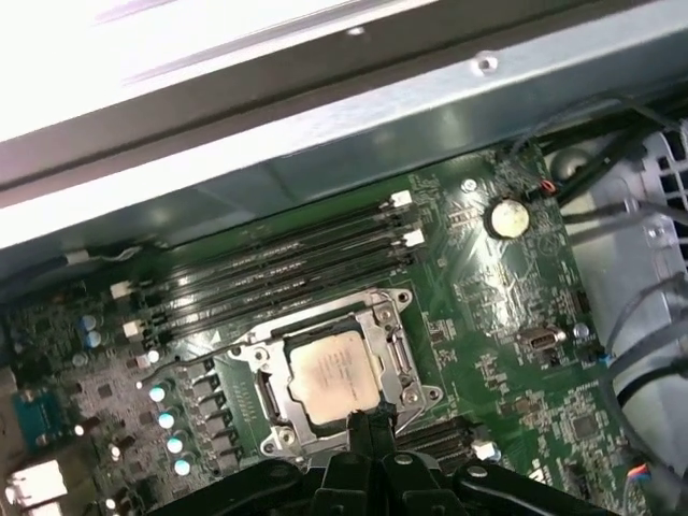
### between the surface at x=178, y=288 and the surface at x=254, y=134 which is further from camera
The surface at x=178, y=288 is further.

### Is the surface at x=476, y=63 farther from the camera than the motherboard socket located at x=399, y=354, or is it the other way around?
The motherboard socket located at x=399, y=354, by depth.

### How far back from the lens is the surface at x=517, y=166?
9.1in or so.

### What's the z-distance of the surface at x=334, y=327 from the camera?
It's 9.0in away.

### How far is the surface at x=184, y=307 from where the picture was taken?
Somewhere near 9.0in.

